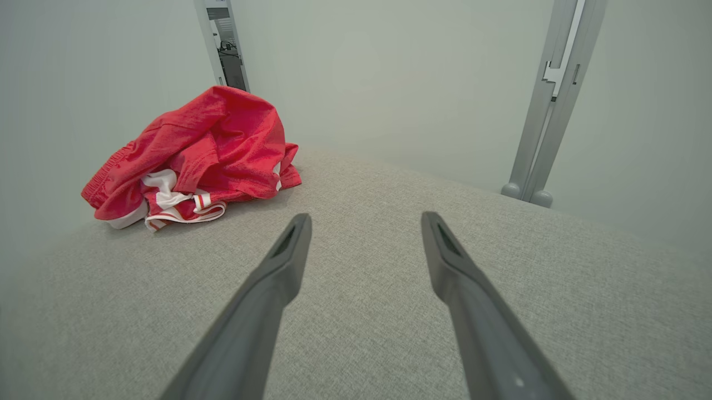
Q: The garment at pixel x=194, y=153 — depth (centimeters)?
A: 31.5
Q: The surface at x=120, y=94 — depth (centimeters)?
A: 66.1
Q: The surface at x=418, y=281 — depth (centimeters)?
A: 23.6
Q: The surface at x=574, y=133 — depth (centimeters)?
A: 53.4
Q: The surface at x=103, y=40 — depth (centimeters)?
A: 60.3
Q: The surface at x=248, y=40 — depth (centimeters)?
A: 96.0
